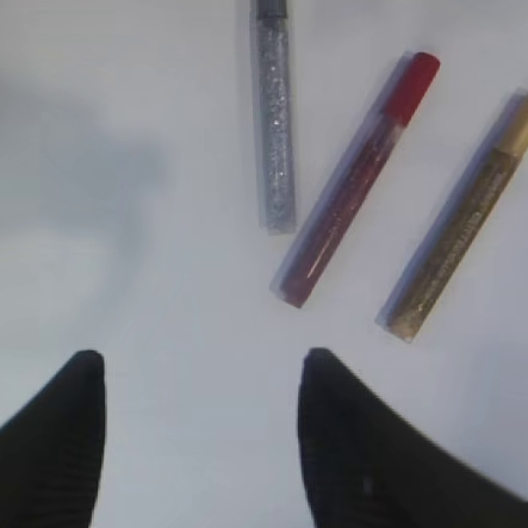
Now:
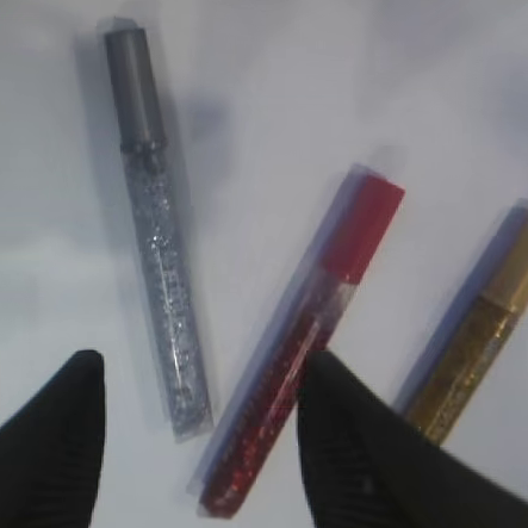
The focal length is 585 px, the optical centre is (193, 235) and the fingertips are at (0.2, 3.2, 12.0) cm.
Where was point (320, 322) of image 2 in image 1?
[379, 151]
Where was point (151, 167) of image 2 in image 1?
[276, 27]
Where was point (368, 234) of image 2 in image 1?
[416, 88]
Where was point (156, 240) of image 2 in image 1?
[272, 76]
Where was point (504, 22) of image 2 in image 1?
out of view
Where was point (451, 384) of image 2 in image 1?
[471, 208]
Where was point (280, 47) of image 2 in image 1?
out of view
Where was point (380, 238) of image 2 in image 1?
[423, 94]
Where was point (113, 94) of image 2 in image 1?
out of view
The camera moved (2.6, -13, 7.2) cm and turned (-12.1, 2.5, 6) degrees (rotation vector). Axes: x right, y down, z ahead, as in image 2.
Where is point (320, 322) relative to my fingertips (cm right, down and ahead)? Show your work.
Same point in image 1: (379, 151)
Lens distortion: small
Without the rotation = (379, 151) rotated by (12.1, -2.5, -6) degrees = (344, 2)
Disparity in y = 2 - 322 = -320 px
Pixels from centre = 2 - 235 = -233 px
Depth = (focal length · move down - pixels from centre · move ahead) / disparity = (585 · (-13) - (-233) · 7.2) / (-320) = (-7605 - (-1677.6)) / (-320) = -5927.4 / (-320) = 18.5 cm
Right of the camera = (x - centre x) · depth / focal length = (320 - 193) · 18.5 / 585 = 4.0 cm
Down from the camera = (y - centre y) · depth / focal length = (322 - 235) · 18.5 / 585 = 2.8 cm
From the fingertips = (right, down, depth) - fingertips = (4.0, 2.8, 18.5) - (0.2, 3.2, 12.0) = (3.8, -0.4, 6.5) cm
If I closed now, would that point be between the fingertips? no
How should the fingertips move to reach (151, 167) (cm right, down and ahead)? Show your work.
Same point in image 1: (276, 27)
Lens distortion: small
Without the rotation = (276, 27) rotated by (12.1, -2.5, -6) degrees = (226, -132)
Disparity in y = -132 - 167 = -299 px
Pixels from centre = -132 - 235 = -367 px
Depth = (focal length · move down - pixels from centre · move ahead) / disparity = (585 · (-13) - (-367) · 7.2) / (-299) = (-7605 - (-2642.4)) / (-299) = -4962.6 / (-299) = 16.6 cm
Right of the camera = (x - centre x) · depth / focal length = (151 - 193) · 16.6 / 585 = -1.2 cm
Down from the camera = (y - centre y) · depth / focal length = (167 - 235) · 16.6 / 585 = -1.9 cm
From the fingertips = (right, down, depth) - fingertips = (-1.2, -1.9, 16.6) - (0.2, 3.2, 12.0) = (-1.4, -5.1, 4.6) cm
If I closed now, would that point be between the fingertips? no
